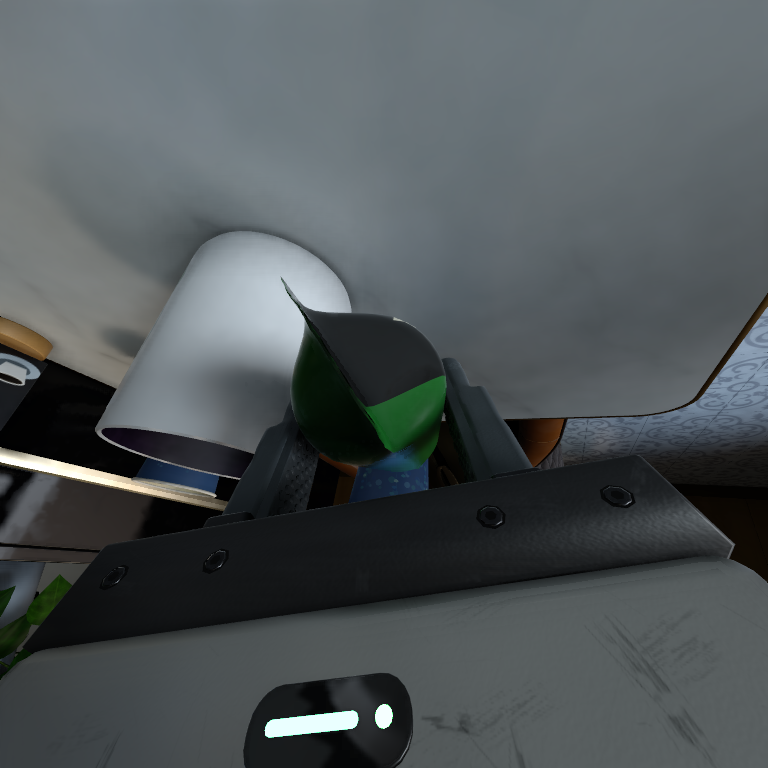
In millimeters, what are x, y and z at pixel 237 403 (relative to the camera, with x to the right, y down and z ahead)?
(-79, 10, 177)

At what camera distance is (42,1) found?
14.0 cm

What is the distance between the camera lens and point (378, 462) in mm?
103

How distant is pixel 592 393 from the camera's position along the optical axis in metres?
0.358

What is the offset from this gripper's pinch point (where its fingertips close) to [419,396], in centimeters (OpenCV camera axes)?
(1.3, 0.0, -5.6)

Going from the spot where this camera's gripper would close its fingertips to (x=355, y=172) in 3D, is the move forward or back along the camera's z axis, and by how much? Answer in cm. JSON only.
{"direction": "forward", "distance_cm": 3.2}

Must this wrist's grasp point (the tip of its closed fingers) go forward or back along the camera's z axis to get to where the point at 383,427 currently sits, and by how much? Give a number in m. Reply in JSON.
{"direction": "back", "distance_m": 0.068}

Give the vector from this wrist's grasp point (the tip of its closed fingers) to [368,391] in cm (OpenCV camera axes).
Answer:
(-0.2, -0.1, -6.3)

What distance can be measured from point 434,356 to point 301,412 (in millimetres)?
46

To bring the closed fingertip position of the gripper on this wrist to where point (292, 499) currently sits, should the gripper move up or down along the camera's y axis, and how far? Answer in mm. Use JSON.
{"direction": "down", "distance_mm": 32}

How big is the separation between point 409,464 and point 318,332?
9.9 cm

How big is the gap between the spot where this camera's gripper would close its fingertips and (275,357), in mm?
79

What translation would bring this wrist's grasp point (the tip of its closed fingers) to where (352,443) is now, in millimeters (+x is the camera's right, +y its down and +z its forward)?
(-6, 13, -59)

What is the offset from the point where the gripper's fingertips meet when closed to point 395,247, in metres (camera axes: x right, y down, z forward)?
(0.010, -0.097, 0.073)

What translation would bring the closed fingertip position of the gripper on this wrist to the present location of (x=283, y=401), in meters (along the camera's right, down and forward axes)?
(-0.056, 0.007, 0.041)

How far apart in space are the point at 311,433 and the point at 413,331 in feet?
0.152

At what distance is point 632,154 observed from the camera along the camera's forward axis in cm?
15.8

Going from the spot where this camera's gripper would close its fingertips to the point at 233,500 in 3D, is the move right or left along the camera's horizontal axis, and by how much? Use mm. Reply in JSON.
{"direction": "left", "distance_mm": 40}

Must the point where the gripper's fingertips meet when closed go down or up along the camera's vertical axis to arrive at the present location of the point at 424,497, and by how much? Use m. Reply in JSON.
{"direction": "down", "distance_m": 0.018}

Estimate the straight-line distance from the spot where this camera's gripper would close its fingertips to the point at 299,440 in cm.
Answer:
4.8
